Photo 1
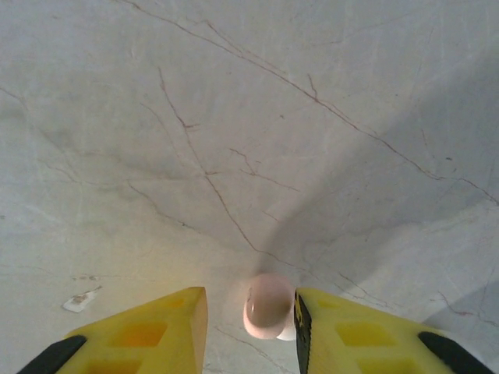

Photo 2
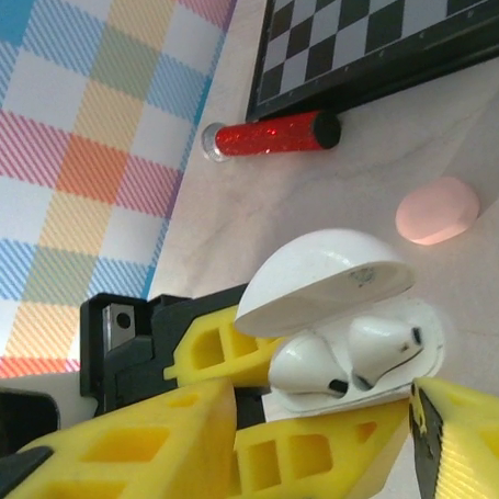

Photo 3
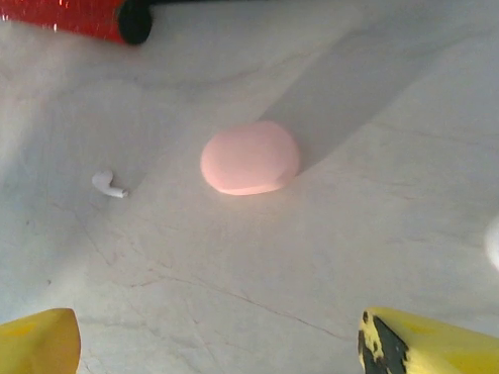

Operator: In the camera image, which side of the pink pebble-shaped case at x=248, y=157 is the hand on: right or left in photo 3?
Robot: Left
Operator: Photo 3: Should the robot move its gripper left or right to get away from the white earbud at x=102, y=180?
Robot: Right
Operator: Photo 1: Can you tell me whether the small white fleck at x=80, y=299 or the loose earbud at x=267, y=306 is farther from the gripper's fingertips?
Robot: The small white fleck
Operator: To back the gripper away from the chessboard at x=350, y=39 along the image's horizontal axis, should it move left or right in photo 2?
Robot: Left
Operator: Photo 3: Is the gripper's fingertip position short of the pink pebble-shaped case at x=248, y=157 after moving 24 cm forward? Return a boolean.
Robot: False
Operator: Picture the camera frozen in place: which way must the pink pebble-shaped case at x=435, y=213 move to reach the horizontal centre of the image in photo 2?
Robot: Left
